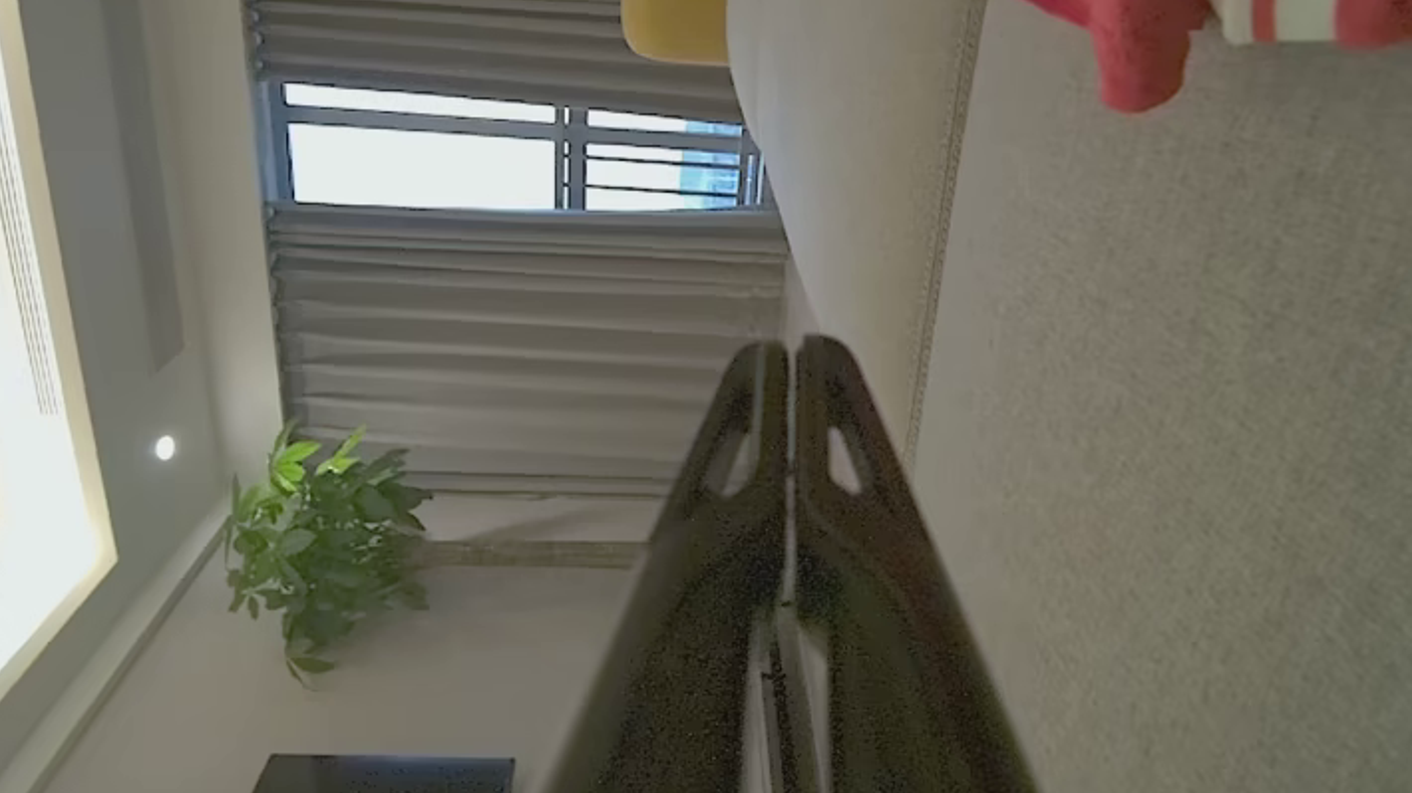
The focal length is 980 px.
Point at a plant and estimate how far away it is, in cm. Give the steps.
Pixel: (325, 533)
Opposite edges: (268, 459), (374, 613)
Size in the image = √((374 - 268)² + (613 - 459)²) = 187 px
Actual size ≈ 67.7 cm
Depth = focal length × actual size / size in the image = 980 × 67.7 / 187 = 354.8 cm
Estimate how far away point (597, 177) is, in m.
4.011
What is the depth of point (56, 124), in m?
3.001
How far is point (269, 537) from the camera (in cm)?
332.9
